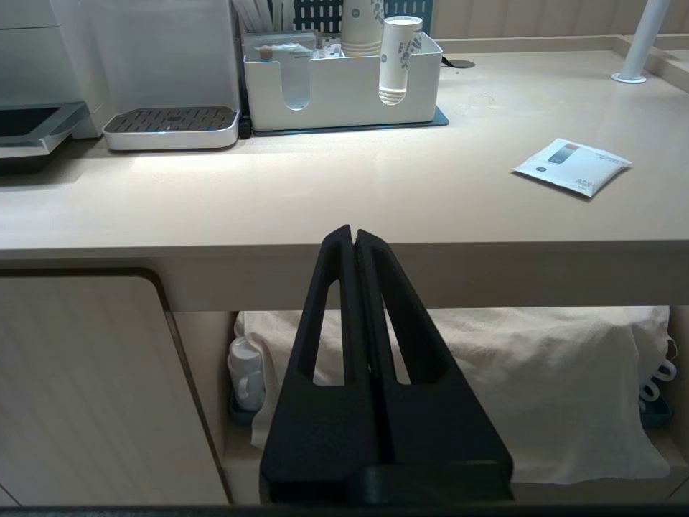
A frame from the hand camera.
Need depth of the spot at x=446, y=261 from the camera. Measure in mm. 503
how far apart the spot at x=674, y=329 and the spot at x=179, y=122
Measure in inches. 35.0
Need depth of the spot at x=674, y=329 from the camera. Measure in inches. 33.6
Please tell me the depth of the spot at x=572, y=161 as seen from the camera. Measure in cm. 61.7
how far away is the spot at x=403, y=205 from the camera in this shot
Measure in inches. 21.4
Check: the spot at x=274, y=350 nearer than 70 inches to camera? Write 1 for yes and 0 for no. 1
